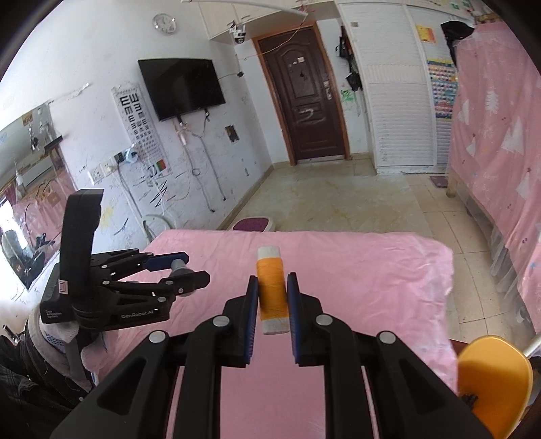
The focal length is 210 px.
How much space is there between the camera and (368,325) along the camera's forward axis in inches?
6.87

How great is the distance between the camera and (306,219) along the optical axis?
1745mm

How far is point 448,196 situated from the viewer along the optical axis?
136.9 centimetres

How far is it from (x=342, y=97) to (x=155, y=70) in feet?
7.05

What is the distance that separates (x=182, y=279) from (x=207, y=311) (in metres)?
0.10

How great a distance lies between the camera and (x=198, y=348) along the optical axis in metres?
0.06

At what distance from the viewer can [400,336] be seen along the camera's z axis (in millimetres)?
151

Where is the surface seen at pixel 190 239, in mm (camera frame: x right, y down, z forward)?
(-171, 20, 416)

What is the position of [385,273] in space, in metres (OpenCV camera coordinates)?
(0.134, 0.050, 0.214)

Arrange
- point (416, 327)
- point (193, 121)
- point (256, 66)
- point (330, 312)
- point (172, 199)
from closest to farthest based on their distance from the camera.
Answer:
point (416, 327), point (330, 312), point (172, 199), point (193, 121), point (256, 66)

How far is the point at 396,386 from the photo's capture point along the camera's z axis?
4.1 centimetres

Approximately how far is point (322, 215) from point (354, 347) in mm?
1722

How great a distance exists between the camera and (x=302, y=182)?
2.37 metres

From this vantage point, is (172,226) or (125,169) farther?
(125,169)

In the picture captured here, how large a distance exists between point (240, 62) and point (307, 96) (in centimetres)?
105.7

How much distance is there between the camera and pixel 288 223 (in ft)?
5.79

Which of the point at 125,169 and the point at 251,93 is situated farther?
the point at 251,93
